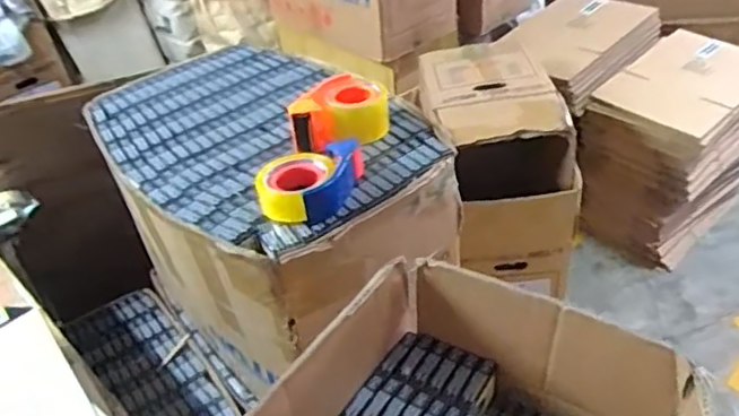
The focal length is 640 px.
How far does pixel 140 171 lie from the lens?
3.247 feet

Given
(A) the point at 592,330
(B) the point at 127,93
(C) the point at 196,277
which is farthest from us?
(B) the point at 127,93

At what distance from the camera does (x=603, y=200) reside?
207.2 cm

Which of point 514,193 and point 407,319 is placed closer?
point 407,319

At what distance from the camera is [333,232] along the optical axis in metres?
0.811

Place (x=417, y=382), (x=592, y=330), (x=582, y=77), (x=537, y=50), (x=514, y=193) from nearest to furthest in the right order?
(x=592, y=330) → (x=417, y=382) → (x=514, y=193) → (x=582, y=77) → (x=537, y=50)

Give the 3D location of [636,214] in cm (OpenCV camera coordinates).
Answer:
(84.5, 2.0, 203.1)

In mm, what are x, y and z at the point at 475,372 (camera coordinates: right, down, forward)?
(127, 197, 770)

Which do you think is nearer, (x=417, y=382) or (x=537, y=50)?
(x=417, y=382)

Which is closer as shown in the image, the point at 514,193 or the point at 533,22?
the point at 514,193

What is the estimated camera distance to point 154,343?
1343mm

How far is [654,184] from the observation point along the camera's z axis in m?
1.975

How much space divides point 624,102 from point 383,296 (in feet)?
5.214

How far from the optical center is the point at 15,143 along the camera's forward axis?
124.4 centimetres

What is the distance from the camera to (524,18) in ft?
8.032

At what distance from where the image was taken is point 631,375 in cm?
66.5

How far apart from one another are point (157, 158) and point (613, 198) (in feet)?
5.003

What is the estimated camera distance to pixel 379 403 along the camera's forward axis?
744mm

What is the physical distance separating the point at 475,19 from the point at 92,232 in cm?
145.1

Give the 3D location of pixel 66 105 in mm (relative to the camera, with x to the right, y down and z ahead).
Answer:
(-563, -190, 1192)

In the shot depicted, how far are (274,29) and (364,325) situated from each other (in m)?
2.215

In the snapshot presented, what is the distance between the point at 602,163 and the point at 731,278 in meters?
0.593

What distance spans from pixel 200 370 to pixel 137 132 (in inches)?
19.60
